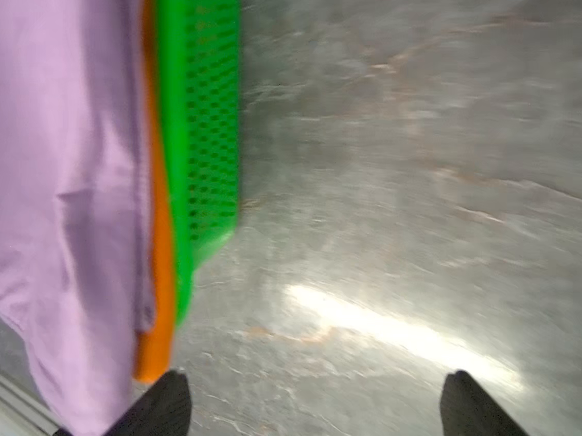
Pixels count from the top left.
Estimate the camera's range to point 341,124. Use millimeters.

Maybe 218 mm.

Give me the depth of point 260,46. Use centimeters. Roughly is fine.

Its depth is about 23 cm.

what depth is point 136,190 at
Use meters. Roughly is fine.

Point 136,190 sits about 0.14 m away.

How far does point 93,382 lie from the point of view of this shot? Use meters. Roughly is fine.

Its depth is about 0.15 m.

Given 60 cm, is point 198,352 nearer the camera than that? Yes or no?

Yes

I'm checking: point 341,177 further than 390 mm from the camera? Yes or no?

No

